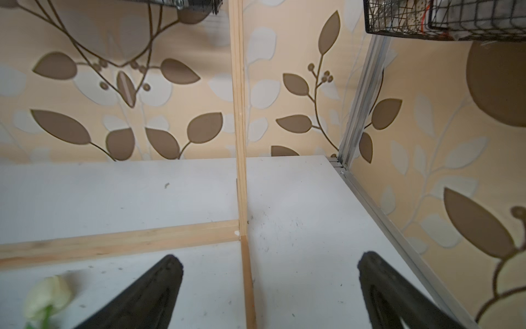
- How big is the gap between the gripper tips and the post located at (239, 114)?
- The post located at (239, 114) is 5.4 in away.
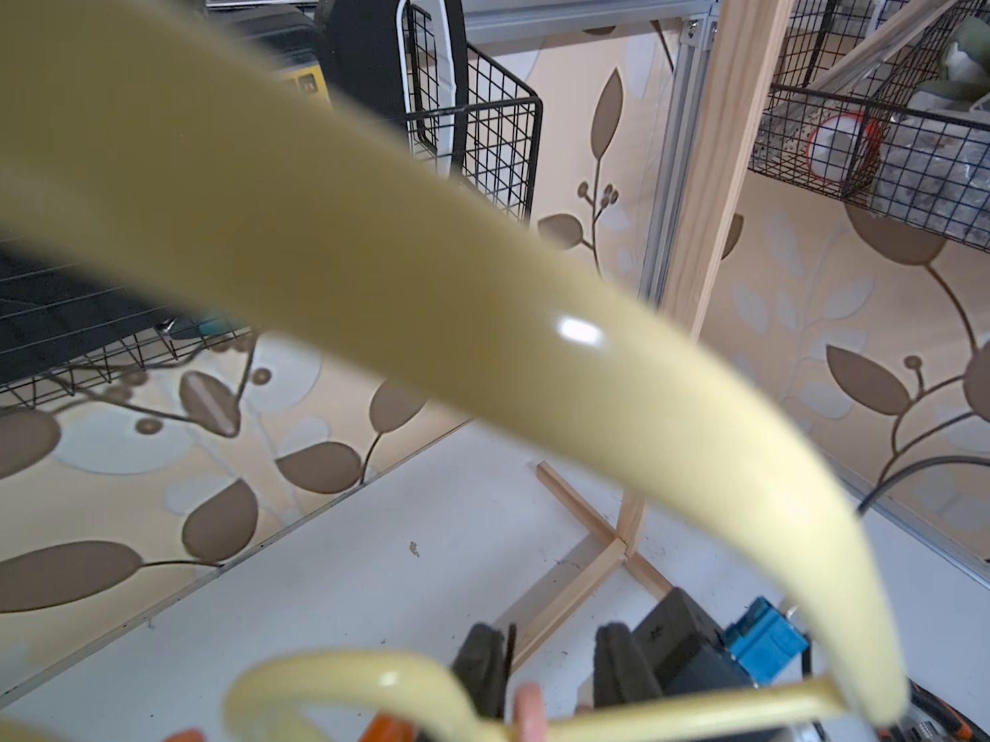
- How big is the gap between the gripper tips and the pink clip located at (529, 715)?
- The pink clip located at (529, 715) is 1.2 in away.
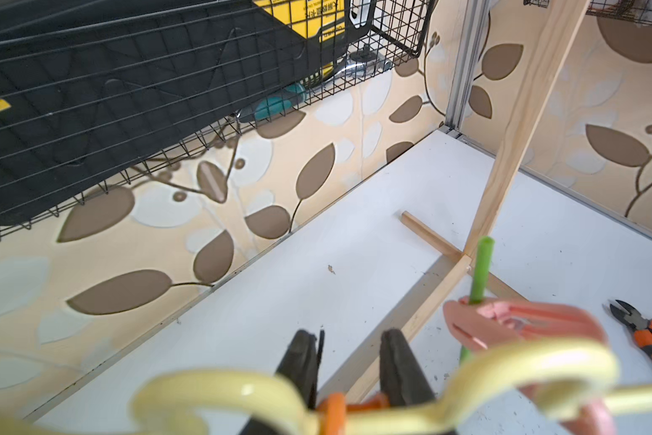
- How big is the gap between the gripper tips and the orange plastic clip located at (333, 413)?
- The orange plastic clip located at (333, 413) is 1.2 in away.
